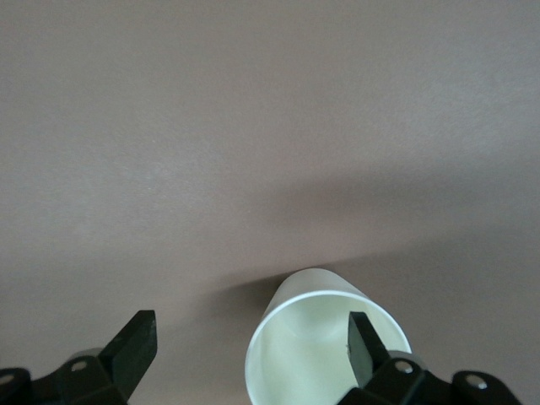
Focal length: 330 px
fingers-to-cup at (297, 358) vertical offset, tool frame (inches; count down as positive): 1.6
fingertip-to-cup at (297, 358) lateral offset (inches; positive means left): -1.0
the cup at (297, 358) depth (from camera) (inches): 8.3
